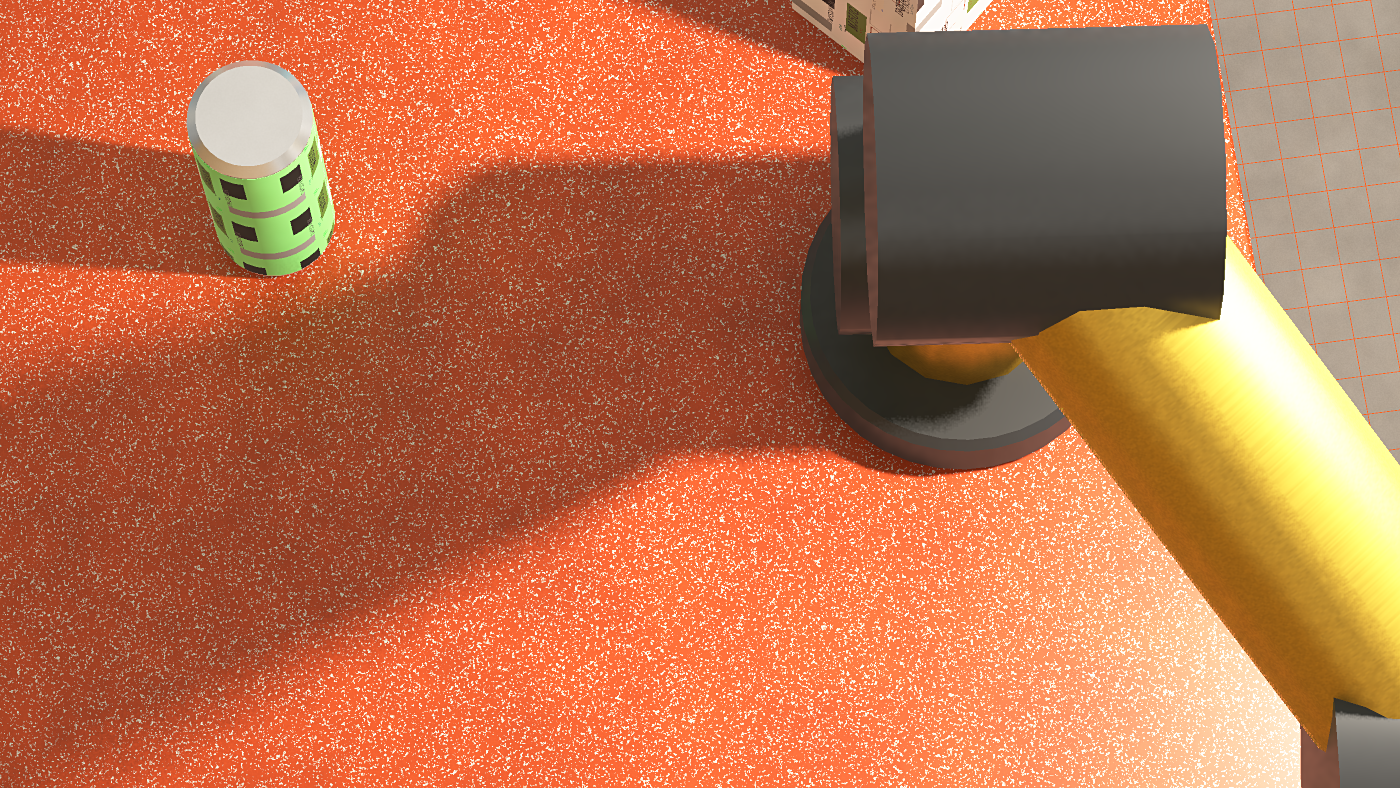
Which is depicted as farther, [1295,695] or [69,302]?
[69,302]

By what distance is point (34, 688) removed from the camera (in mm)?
2127

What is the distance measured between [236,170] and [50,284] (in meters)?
0.163

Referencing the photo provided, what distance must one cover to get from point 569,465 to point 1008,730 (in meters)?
0.224

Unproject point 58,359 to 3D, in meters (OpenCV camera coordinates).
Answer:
(-0.283, -0.015, 2.172)

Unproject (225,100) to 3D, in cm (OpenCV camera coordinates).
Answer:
(-19.9, -12.3, 206.6)

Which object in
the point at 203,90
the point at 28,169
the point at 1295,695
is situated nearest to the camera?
the point at 1295,695

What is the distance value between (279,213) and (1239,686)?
0.460 meters

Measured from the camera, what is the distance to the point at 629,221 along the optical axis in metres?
2.191

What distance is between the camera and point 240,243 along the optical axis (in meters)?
2.145

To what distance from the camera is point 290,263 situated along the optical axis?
7.110 feet

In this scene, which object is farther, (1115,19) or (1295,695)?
(1115,19)

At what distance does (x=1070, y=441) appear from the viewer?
7.085 feet

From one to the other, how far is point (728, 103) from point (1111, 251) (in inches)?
23.48

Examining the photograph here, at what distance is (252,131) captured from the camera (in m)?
2.061

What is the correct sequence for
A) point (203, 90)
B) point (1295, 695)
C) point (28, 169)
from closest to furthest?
point (1295, 695) < point (203, 90) < point (28, 169)

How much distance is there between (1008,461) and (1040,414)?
35mm

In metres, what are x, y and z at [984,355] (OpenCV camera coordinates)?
(0.121, -0.016, 2.096)

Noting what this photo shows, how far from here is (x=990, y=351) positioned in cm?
209.3

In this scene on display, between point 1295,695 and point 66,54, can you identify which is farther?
point 66,54

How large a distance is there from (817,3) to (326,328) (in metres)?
0.261

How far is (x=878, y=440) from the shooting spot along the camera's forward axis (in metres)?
2.146

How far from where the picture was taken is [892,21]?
2.142 m
